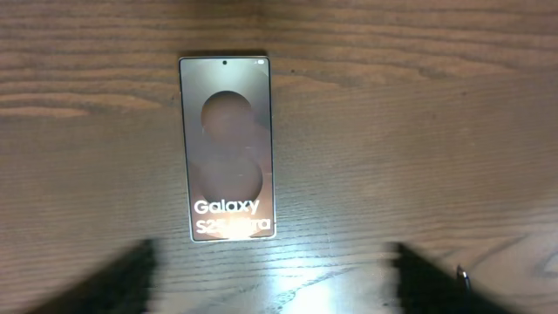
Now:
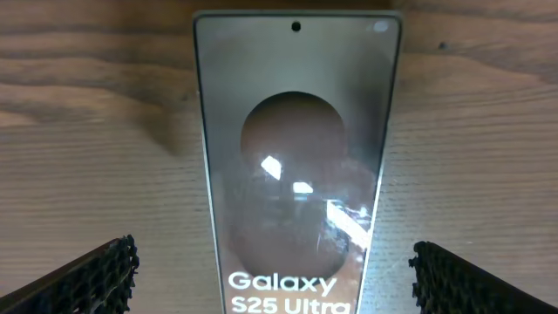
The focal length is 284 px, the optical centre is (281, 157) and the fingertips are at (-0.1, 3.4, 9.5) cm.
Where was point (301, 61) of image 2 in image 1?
[228, 76]
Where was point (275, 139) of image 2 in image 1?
[217, 115]
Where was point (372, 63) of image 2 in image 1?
[259, 76]
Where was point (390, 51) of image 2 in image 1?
[266, 71]
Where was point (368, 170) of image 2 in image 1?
[265, 129]
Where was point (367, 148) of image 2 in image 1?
[263, 118]
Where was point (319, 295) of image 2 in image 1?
[250, 213]
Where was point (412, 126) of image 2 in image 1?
[287, 109]
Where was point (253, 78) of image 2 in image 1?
[206, 85]
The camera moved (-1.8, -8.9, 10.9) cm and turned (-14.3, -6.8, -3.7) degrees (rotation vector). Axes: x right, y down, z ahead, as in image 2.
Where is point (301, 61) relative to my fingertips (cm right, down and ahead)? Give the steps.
Match in image 1: (228, 76)
Lens distortion: small
With the camera's turn undone = (228, 76) rotated by (14.3, 6.8, 3.7) degrees = (267, -9)
Disparity in y = -9 − 61 = -70 px
Pixels from centre = -9 − 157 = -166 px
Depth = (focal length × move down − pixels from centre × move ahead) / disparity = (284 × (-8.9) − (-166) × 10.9) / (-70) = (-2527.6 − (-1809.4)) / (-70) = -718.2 / (-70) = 10.3 cm
Right of the camera = (x − centre x) × depth / focal length = (301 − 281) × 10.3 / 284 = 0.7 cm
Down from the camera = (y − centre y) × depth / focal length = (61 − 157) × 10.3 / 284 = -3.5 cm
Offset = (right, down, depth) − fingertips = (0.7, -3.5, 10.3) − (-0.1, 3.4, 9.5) = (0.8, -6.9, 0.8) cm
If I closed now, would that point be between the fingertips? no
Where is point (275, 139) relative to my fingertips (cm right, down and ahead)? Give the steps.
Match in image 1: (217, 115)
Lens distortion: small
With the camera's turn undone = (217, 115) rotated by (14.3, 6.8, 3.7) degrees = (254, 36)
Disparity in y = 36 − 139 = -103 px
Pixels from centre = 36 − 157 = -121 px
Depth = (focal length × move down − pixels from centre × move ahead) / disparity = (284 × (-8.9) − (-121) × 10.9) / (-103) = (-2527.6 − (-1318.9)) / (-103) = -1208.7 / (-103) = 11.7 cm
Right of the camera = (x − centre x) × depth / focal length = (275 − 281) × 11.7 / 284 = -0.2 cm
Down from the camera = (y − centre y) × depth / focal length = (139 − 157) × 11.7 / 284 = -0.7 cm
Offset = (right, down, depth) − fingertips = (-0.2, -0.7, 11.7) − (-0.1, 3.4, 9.5) = (-0.1, -4.1, 2.2) cm
If I closed now, would that point be between the fingertips? no
